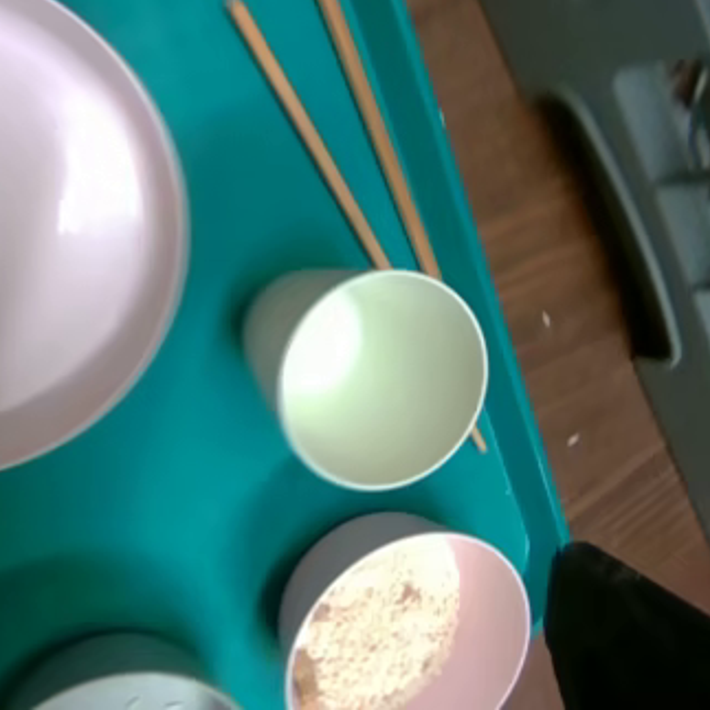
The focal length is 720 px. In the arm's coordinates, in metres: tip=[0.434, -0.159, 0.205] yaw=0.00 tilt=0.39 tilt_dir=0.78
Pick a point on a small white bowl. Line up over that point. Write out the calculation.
Small white bowl: at (497, 653)
Spot straight below the gripper: (122, 311)
Error right in the picture ≈ 0.167 m
Error up in the picture ≈ -0.165 m
Picture right, in the arm's axes = (cos(yaw), sin(yaw)) = (cos(0.00), sin(0.00)) = (1.000, 0.000)
Picture up, in the arm's axes = (-sin(yaw), cos(yaw)) = (0.000, 1.000)
Move = error right × picture right + error up × picture up = 0.167 × (1.000, 0.000) + (-0.165) × (0.000, 1.000) = (0.167, -0.165) m
Target = tip + move = (0.434, -0.159) + (0.167, -0.165) = (0.601, -0.324) m
Length of the move = √(0.167² + (-0.165)²) = 0.235 m
Already lined up (within 0.02 m)? 0.235 ≥ 0.02, so no
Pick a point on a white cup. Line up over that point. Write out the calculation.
White cup: at (365, 344)
Spot straight below the gripper: (122, 311)
Error right in the picture ≈ 0.095 m
Error up in the picture ≈ -0.012 m
Picture right, in the arm's axes = (cos(yaw), sin(yaw)) = (cos(0.00), sin(0.00)) = (1.000, 0.000)
Picture up, in the arm's axes = (-sin(yaw), cos(yaw)) = (0.000, 1.000)
Move = error right × picture right + error up × picture up = 0.095 × (1.000, 0.000) + (-0.012) × (0.000, 1.000) = (0.095, -0.012) m
Target = tip + move = (0.434, -0.159) + (0.095, -0.012) = (0.529, -0.171) m
Length of the move = √(0.095² + (-0.012)²) = 0.096 m
Already lined up (within 0.02 m)? 0.096 ≥ 0.02, so no
